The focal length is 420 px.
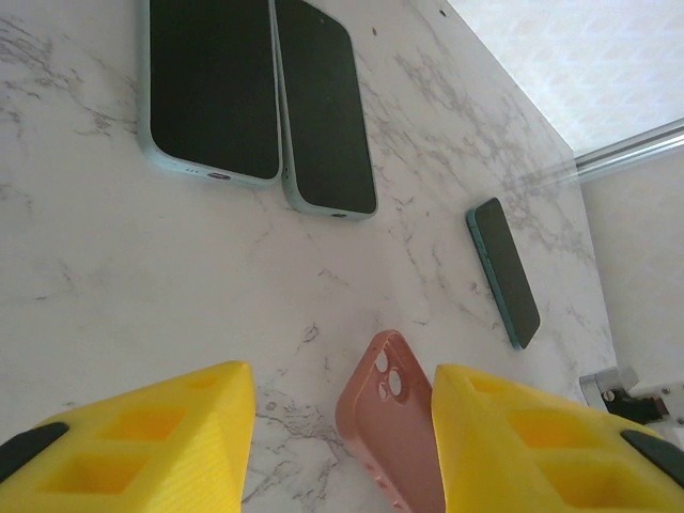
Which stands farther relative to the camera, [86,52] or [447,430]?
[86,52]

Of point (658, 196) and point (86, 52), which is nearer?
point (86, 52)

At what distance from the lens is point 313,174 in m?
0.246

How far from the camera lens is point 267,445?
0.194 meters

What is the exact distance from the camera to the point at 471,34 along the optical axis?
1.768 feet

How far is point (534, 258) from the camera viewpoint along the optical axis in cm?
50.5

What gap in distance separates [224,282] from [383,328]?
0.116 m

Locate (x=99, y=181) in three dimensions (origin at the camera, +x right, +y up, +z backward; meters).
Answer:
(-0.098, 0.030, -0.169)

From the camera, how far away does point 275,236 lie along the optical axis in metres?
0.228

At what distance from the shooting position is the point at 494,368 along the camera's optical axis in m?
0.366

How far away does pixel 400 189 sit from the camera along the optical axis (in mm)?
328

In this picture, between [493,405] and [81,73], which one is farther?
[81,73]

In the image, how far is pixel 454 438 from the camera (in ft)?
0.254

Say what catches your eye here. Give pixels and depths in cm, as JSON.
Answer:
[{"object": "case", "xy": [390, 428], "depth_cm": 22.3}]

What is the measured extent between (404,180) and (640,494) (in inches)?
11.77

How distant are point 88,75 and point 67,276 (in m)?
0.087

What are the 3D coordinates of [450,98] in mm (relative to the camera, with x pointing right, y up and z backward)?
(116, 165, -441)

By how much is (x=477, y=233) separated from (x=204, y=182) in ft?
0.882
